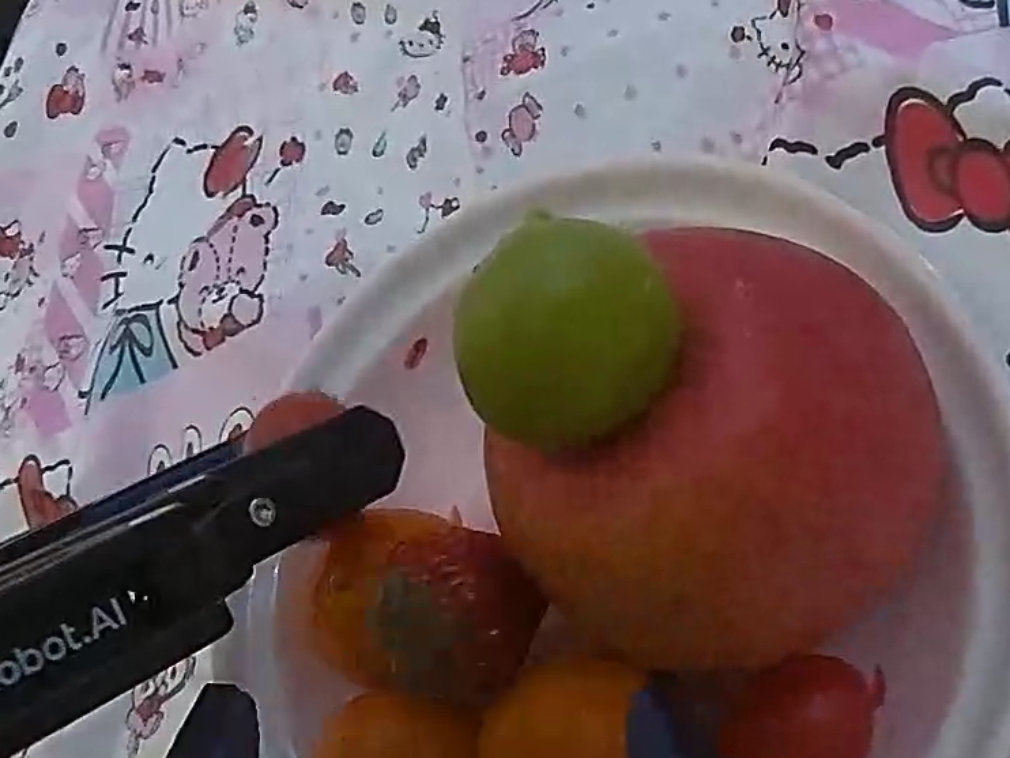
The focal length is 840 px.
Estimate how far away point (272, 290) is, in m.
0.259
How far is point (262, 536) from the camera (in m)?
0.141
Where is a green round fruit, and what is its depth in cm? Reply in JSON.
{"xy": [565, 334], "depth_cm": 10.7}
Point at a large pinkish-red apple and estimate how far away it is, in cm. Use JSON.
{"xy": [749, 466], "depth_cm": 11.0}
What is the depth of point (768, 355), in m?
0.112
